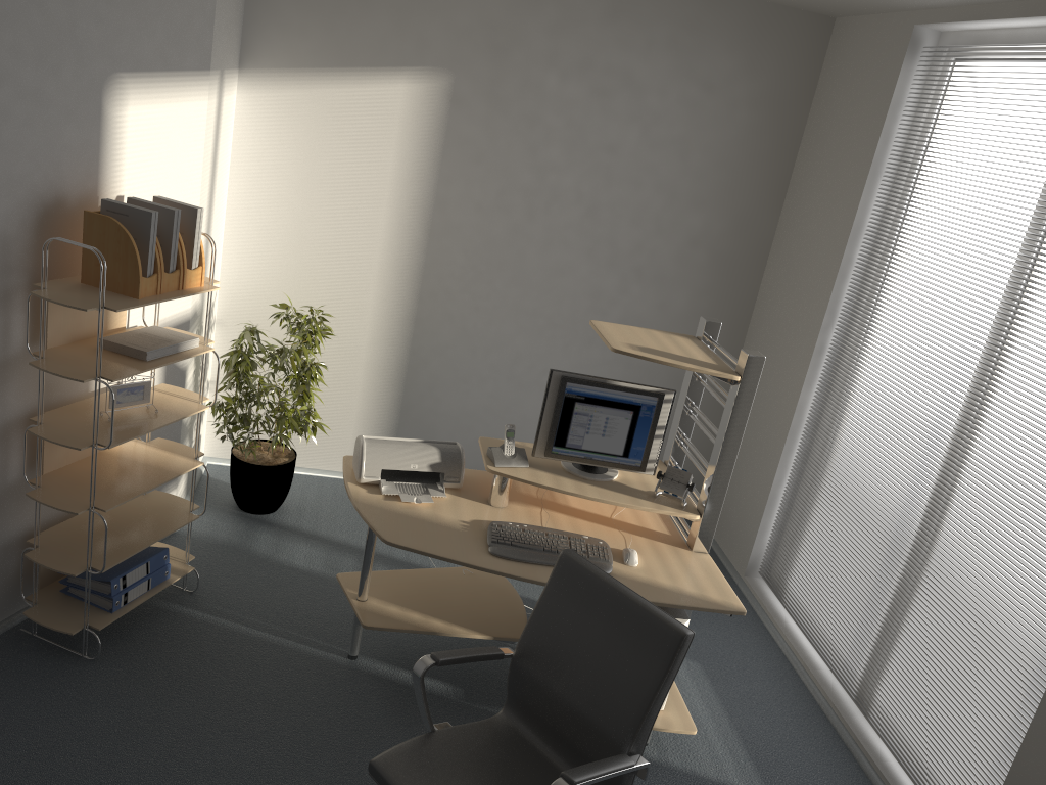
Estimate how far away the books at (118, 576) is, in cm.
363.7
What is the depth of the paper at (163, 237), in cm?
331.8
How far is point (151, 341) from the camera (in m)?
3.424
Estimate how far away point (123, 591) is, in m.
3.616
